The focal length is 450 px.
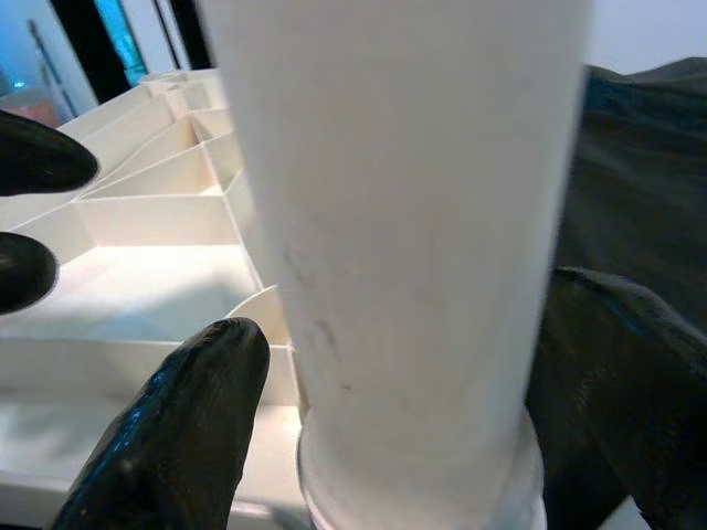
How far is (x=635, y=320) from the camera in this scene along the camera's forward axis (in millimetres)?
68

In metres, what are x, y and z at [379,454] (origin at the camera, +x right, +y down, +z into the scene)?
(0.004, 0.035, 0.081)

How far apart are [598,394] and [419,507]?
0.040 meters

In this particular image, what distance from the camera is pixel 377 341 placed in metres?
0.066

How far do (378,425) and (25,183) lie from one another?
13.4cm

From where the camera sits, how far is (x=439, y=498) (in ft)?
0.272

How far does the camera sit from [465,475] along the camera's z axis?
0.082 metres

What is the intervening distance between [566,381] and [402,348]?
35 millimetres

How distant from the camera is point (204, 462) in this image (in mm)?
66

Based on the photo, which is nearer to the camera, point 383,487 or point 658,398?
point 658,398

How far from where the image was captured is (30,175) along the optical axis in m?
0.137

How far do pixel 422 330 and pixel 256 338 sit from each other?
0.039m

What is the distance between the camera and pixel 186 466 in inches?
2.43

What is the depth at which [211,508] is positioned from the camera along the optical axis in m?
0.067

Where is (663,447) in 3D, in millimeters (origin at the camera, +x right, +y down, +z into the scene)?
(42, 26, 62)

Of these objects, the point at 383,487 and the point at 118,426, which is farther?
the point at 383,487

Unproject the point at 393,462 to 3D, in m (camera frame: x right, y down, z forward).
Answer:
(0.006, 0.036, 0.081)

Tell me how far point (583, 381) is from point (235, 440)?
6.0 centimetres

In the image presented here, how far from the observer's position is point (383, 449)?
0.080 m
